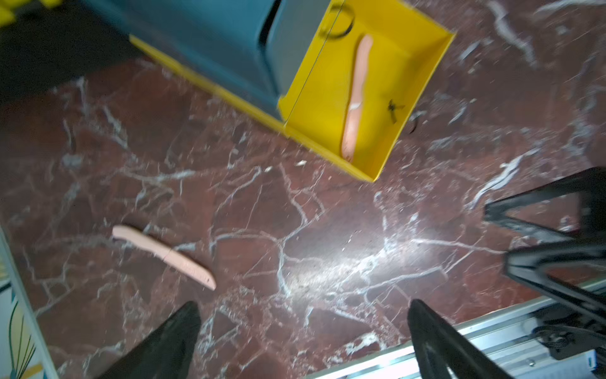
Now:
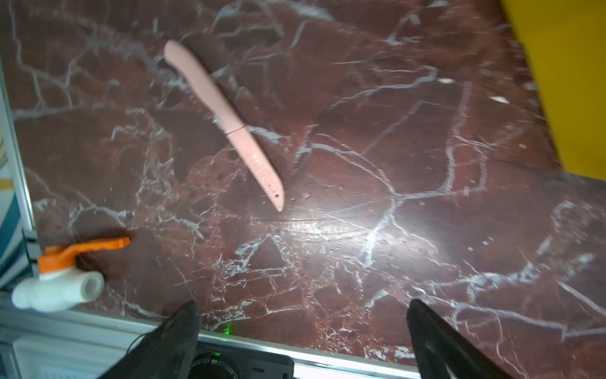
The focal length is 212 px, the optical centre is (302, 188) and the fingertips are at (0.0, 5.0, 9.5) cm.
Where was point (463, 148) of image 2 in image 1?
[299, 195]
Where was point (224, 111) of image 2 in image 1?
[157, 246]
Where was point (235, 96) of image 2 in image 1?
[161, 235]
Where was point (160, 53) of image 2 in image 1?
[111, 234]
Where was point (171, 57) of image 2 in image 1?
[117, 234]
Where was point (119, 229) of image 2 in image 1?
[119, 358]
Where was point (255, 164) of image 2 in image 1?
[187, 267]
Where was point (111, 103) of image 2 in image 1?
[92, 276]
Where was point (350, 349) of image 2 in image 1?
[314, 367]
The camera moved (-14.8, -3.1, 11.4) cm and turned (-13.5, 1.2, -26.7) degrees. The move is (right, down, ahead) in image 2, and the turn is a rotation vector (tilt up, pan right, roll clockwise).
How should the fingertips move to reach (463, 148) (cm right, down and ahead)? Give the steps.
Same point in image 1: (299, 195)
Lens distortion: small
With the camera's turn undone = (299, 195) rotated by (13.5, -1.2, 26.7) degrees = (303, 143)
Shift in x = 303 - 463 = -160 px
Pixels from centre = 303 - 302 = 1 px
Depth = (focal length * move right - pixels from centre * move ahead) / shift = (212 * (-14.8) - 1 * 11.4) / (-160) = (-3137.6 - 11.4) / (-160) = -3149 / (-160) = 19.7 cm
Right of the camera: about 15.0 cm
Down from the camera: about -3.5 cm
From the fingertips = (right, down, depth) - fingertips = (15.0, -3.5, 19.7) - (0.0, 5.0, 9.5) = (15.0, -8.5, 10.2) cm
Between the fingers? no
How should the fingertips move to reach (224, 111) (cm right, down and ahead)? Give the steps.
Same point in image 1: (157, 246)
Lens distortion: small
With the camera's turn undone = (157, 246) rotated by (13.5, -1.2, 26.7) degrees = (151, 124)
Shift in x = 151 - 224 = -73 px
Pixels from centre = 151 - 302 = -151 px
Depth = (focal length * move right - pixels from centre * move ahead) / shift = (212 * (-14.8) - (-151) * 11.4) / (-73) = (-3137.6 - (-1721.4)) / (-73) = -1416.2 / (-73) = 19.4 cm
Right of the camera: about -7.1 cm
Down from the camera: about -6.6 cm
From the fingertips = (right, down, depth) - fingertips = (-7.1, -6.6, 19.4) - (0.0, 5.0, 9.5) = (-7.1, -11.6, 9.9) cm
Between the fingers? no
